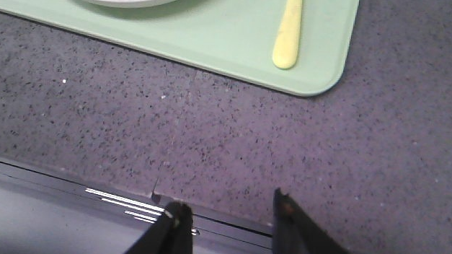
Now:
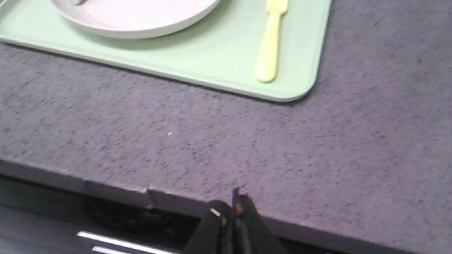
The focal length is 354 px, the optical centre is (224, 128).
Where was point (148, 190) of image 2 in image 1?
[153, 195]
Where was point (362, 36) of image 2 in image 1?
[401, 8]
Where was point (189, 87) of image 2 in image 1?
[195, 71]
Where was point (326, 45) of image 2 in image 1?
[358, 19]
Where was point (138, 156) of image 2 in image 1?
[139, 156]
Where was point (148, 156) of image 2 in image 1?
[152, 156]
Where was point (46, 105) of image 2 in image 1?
[33, 89]
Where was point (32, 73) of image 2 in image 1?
[14, 47]
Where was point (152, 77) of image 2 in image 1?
[154, 56]
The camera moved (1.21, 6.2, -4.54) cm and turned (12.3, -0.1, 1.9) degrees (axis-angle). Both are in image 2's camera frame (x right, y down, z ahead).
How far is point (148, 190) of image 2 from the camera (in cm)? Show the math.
Same point in image 1: (153, 195)
Lens distortion: small
With the camera's turn undone = (153, 195) rotated by (-12.3, 0.1, -1.9) degrees = (153, 281)
Disparity in y = 281 - 190 = 91 px
Pixels from centre = 281 - 128 = 153 px
Depth = (focal length · move down - pixels from centre · move ahead) / disparity = (354 · 6.2 - 153 · (-4.54)) / 91 = (2194.8 - (-694.62)) / 91 = 2889.42 / 91 = 31.8 cm
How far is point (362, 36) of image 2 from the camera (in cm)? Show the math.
Same point in image 1: (401, 8)
Lens distortion: small
With the camera's turn undone = (401, 8) rotated by (-12.3, 0.1, -1.9) degrees = (390, 83)
Disparity in y = 83 - 36 = 47 px
Pixels from centre = 83 - 128 = -45 px
Depth = (focal length · move down - pixels from centre · move ahead) / disparity = (354 · 6.2 - (-45) · (-4.54)) / 47 = (2194.8 - 204.3) / 47 = 1990.5 / 47 = 42.4 cm
